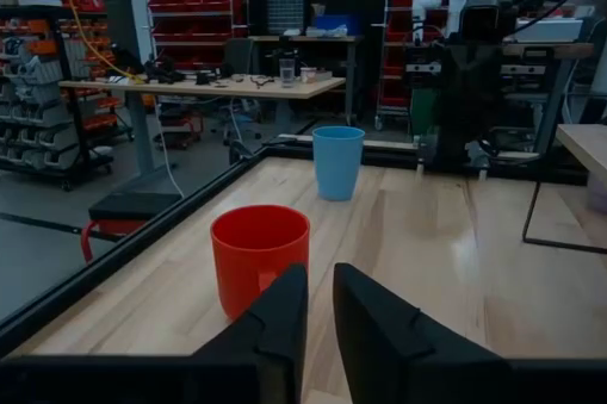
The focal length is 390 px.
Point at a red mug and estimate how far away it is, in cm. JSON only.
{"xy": [259, 259], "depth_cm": 29.8}
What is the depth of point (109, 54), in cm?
316.0
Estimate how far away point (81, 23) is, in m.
2.98
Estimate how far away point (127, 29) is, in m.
3.67
